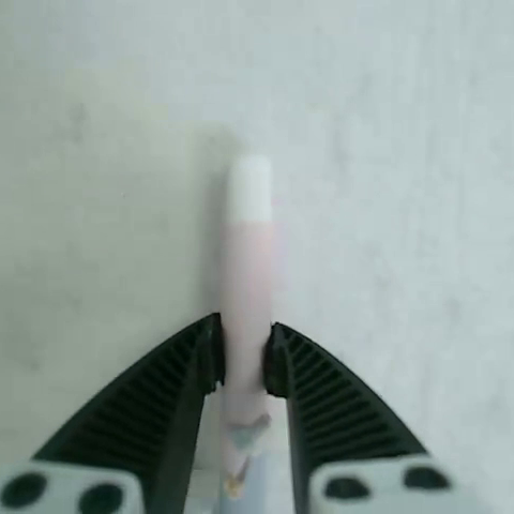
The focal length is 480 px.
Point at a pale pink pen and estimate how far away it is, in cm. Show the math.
Position in the image: (247, 238)
Opposite edges: (223, 334), (267, 335)
Size in the image = √((267 - 223)² + (335 - 334)²) = 44 px
Actual size ≈ 1.2 cm
Depth = focal length × actual size / size in the image = 480 × 1.2 / 44 = 13.1 cm
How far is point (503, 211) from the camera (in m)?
0.14
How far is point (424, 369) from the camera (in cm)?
15.2
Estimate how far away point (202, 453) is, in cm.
14.7
